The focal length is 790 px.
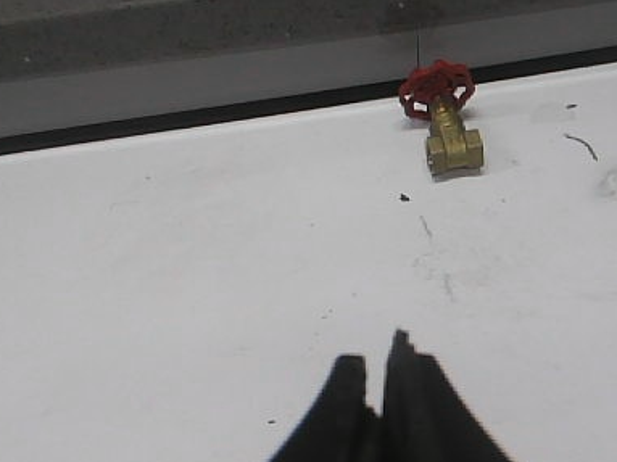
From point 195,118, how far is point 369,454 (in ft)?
1.624

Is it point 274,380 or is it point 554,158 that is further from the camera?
point 554,158

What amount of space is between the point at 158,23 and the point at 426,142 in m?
0.187

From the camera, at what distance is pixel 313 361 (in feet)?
1.329

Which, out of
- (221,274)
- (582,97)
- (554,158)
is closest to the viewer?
(221,274)

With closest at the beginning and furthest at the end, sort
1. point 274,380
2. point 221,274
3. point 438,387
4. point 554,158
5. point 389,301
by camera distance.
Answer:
point 438,387 < point 274,380 < point 389,301 < point 221,274 < point 554,158

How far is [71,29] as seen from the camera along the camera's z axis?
520mm

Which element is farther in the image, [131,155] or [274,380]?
[131,155]

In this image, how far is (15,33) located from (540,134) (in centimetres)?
34.2

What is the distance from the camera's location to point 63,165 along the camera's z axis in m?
0.560

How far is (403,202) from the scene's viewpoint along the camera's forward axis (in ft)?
1.597

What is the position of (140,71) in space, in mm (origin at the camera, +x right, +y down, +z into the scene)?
(-111, -107, 547)

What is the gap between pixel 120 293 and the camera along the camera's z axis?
0.461m

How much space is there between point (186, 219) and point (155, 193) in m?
0.036

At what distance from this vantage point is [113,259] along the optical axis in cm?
48.2

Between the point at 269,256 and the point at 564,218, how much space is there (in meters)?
0.176

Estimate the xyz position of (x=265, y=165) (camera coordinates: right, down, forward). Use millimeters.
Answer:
(-29, -44, 532)

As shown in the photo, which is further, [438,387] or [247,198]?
[247,198]

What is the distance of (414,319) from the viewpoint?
0.416 meters

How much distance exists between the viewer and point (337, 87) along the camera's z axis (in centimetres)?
57.3

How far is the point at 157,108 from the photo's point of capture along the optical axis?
0.572 metres

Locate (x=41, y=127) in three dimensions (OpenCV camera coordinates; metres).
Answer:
(-0.185, -0.072, 0.576)

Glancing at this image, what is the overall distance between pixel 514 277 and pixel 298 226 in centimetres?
13.5
